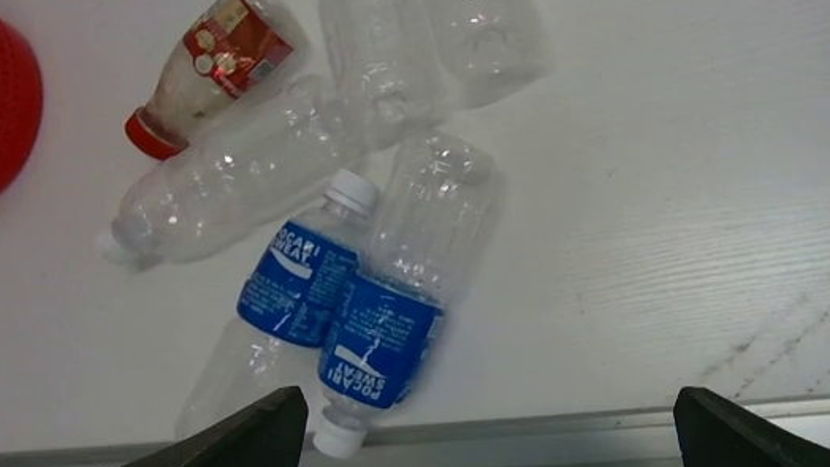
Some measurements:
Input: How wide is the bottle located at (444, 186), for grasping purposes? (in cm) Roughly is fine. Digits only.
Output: 6
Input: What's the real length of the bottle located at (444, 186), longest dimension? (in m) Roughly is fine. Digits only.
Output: 0.22
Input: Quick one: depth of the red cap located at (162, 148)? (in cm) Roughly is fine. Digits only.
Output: 46
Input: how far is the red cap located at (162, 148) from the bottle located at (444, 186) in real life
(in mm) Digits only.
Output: 220
